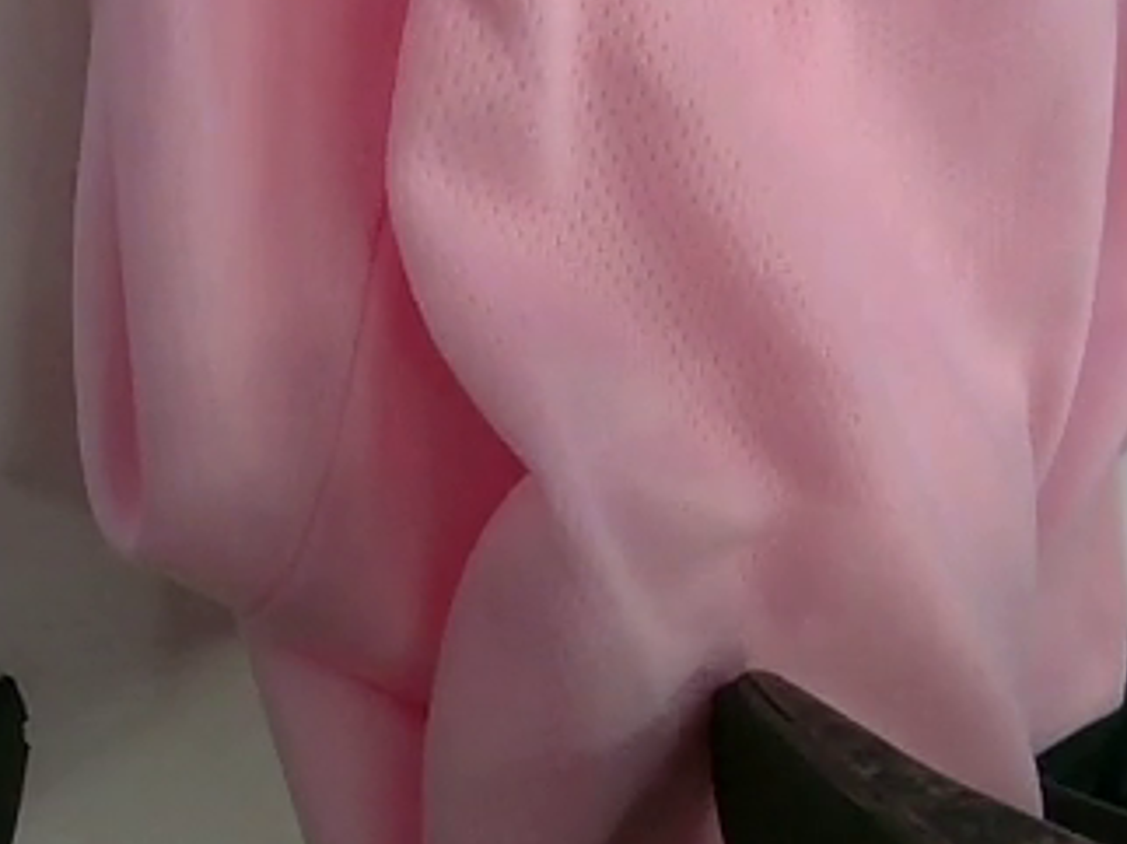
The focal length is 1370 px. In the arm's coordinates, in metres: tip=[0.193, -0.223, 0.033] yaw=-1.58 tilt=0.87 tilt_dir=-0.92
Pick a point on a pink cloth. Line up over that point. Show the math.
Pink cloth: at (673, 124)
Where the gripper would land: (355, 694)
Offset right in the image ≈ 0.017 m
Offset up in the image ≈ 0.060 m
Image right, in the arm's axes = (cos(yaw), sin(yaw)) = (cos(-1.58), sin(-1.58)) = (-0.009, -1.000)
Image up, in the arm's axes = (-sin(yaw), cos(yaw)) = (1.000, -0.009)
Move = offset right · image right + offset up · image up = 0.017 · (-0.009, -1.000) + 0.060 · (1.000, -0.009) = (0.060, -0.018) m
Target = tip + move = (0.193, -0.223) + (0.060, -0.018) = (0.253, -0.241) m
Length of the move = √(0.060² + (-0.018)²) = 0.063 m
Lined up already (within 0.02 m)? 0.063 ≥ 0.02, so no
